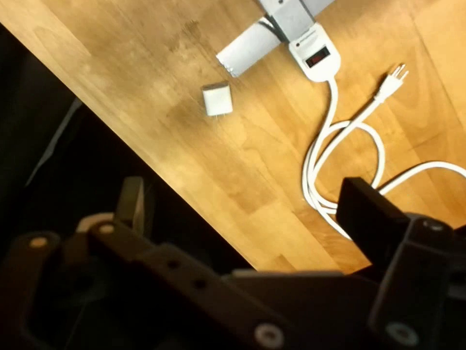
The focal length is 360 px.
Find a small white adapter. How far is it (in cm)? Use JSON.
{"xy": [217, 99], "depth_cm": 54.3}
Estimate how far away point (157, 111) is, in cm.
59.0
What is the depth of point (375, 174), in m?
0.62
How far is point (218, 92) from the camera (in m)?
0.54
